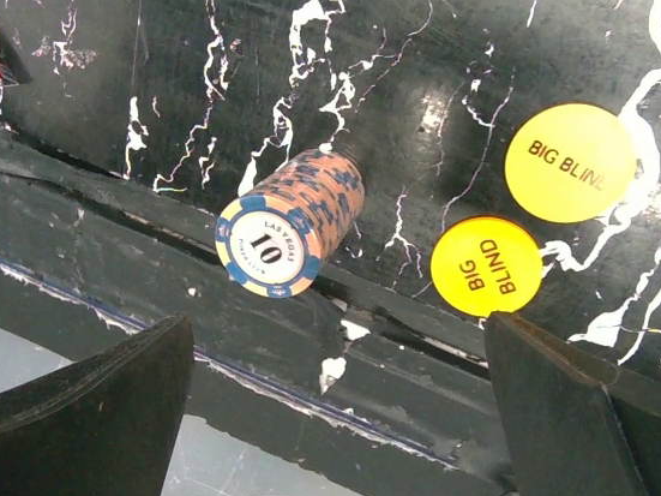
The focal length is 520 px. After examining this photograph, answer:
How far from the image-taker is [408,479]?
0.307 meters

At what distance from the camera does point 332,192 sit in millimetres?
205

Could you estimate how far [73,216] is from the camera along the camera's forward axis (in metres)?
0.305

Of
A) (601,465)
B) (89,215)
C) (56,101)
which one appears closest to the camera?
(601,465)

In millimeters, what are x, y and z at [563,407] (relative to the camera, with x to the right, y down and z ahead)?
(44, 30, 95)

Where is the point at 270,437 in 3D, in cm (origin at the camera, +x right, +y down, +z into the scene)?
(-3.8, 12.0, 32.7)

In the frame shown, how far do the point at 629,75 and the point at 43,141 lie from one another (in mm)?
280

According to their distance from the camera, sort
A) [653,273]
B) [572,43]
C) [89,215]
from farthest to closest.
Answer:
[89,215] > [653,273] > [572,43]

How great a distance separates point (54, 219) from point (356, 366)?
0.645 feet

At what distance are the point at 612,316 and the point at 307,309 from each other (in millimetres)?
148

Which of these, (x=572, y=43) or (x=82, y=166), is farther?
(x=82, y=166)

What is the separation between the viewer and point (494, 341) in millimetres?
137

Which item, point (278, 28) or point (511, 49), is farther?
point (278, 28)

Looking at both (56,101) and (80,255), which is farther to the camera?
(80,255)

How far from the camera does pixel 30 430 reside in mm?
72

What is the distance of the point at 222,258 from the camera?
0.193m

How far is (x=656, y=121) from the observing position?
0.189 m

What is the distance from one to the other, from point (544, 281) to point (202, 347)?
0.651ft

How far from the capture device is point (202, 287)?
297 millimetres

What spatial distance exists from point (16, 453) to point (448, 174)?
0.617 feet

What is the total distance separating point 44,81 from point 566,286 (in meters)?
0.272

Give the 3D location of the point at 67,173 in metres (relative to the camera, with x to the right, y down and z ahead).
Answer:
(-0.145, -0.041, 0.290)

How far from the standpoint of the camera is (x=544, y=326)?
239 mm
